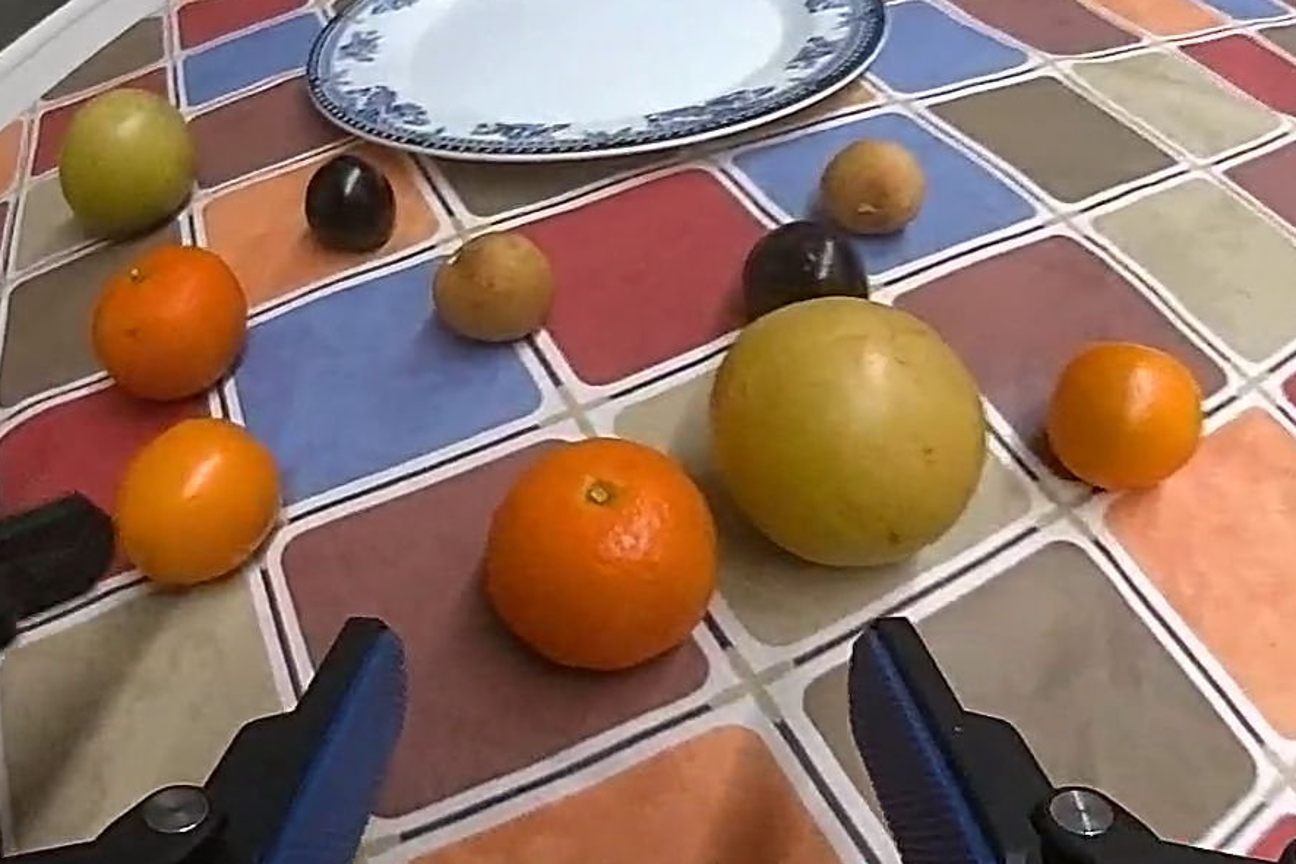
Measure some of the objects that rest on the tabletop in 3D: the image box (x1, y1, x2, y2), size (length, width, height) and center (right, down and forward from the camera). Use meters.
- orange citrus fruit: [484, 437, 717, 671]; [0.034, 0.033, 0.033]; [-0.007, 0.026, 0.152] m
- yellow-green round fruit: [709, 297, 986, 567]; [0.046, 0.034, 0.044]; [0.035, 0.007, 0.158] m
- orange citrus fruit: [1046, 342, 1202, 490]; [0.030, 0.023, 0.027]; [0.097, 0.001, 0.170] m

